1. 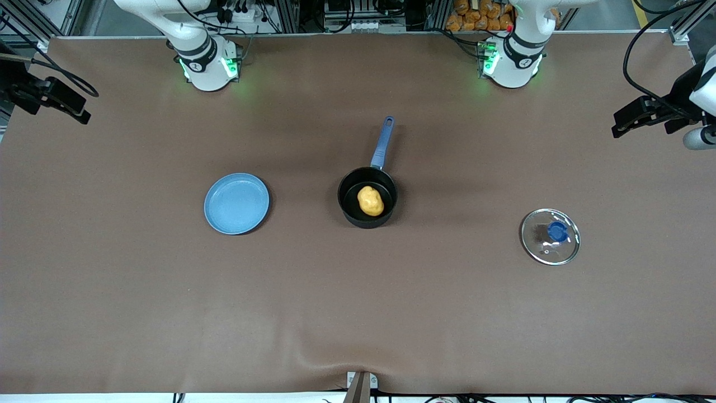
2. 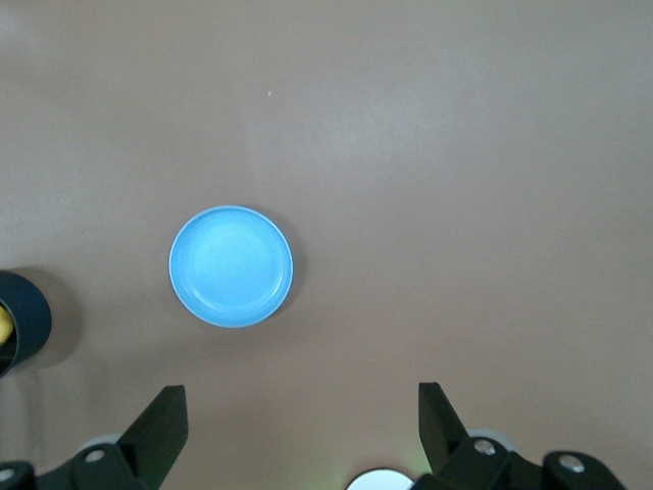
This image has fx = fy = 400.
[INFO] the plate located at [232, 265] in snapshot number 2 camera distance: 64 cm.
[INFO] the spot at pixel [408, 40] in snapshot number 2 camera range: 61 cm.
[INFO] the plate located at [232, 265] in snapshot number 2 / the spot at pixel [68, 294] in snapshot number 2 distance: 28 cm.
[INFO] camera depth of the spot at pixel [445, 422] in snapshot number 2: 12 cm.
